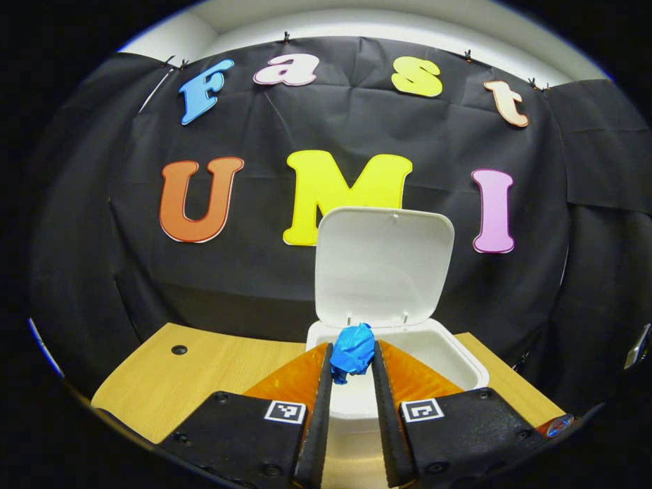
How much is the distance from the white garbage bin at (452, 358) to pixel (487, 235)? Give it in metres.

Close to 0.479 metres.

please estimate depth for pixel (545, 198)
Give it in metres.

About 0.471 metres from the camera.

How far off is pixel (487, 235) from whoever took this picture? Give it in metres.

The depth is 0.525 metres.

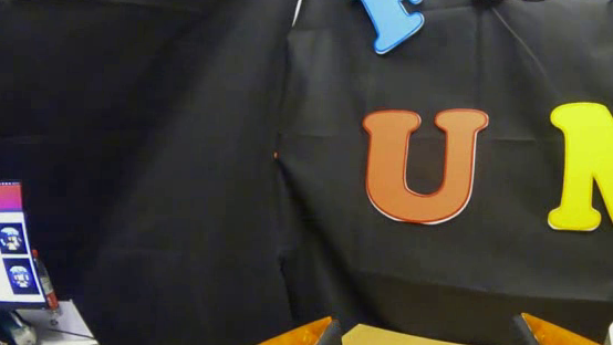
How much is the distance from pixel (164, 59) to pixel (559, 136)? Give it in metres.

Close to 0.895 metres.

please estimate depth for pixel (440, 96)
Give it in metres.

About 0.740 metres from the camera.

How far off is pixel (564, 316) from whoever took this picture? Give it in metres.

The depth is 0.517 metres.

